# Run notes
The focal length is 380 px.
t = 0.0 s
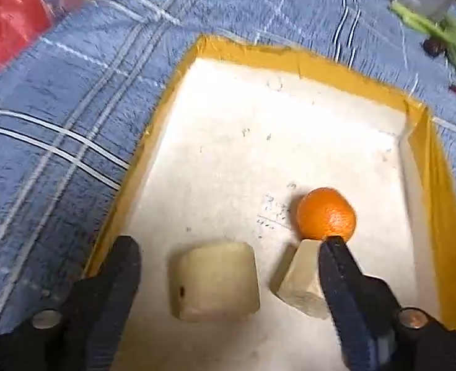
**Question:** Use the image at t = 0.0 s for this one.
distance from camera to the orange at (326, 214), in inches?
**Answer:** about 7.9 in

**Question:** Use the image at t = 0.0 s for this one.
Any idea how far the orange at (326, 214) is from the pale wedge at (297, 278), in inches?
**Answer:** about 1.6 in

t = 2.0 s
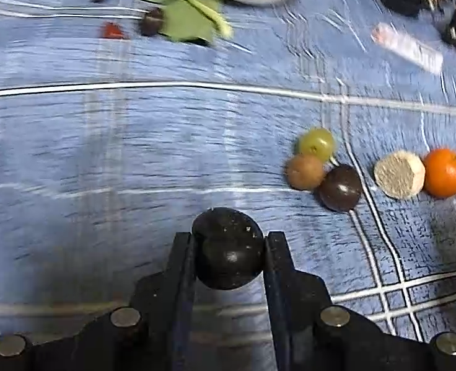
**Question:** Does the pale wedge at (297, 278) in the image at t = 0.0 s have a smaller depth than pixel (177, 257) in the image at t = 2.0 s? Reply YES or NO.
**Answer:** NO

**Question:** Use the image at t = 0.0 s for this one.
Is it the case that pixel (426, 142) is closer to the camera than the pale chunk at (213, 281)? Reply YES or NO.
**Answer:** NO

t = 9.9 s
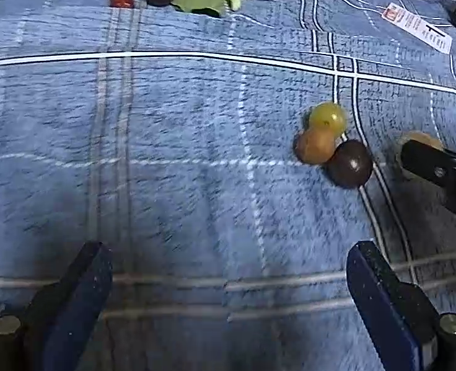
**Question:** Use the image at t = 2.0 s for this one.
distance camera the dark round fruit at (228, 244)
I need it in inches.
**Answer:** about 4.7 in

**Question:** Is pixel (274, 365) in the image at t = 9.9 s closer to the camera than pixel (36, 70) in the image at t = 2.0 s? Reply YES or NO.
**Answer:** YES

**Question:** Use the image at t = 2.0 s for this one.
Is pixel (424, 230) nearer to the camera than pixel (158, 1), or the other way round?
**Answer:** pixel (424, 230)

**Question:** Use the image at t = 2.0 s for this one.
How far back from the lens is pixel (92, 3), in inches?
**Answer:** about 12.6 in

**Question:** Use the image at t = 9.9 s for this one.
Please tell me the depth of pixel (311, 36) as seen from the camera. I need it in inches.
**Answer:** about 11.0 in

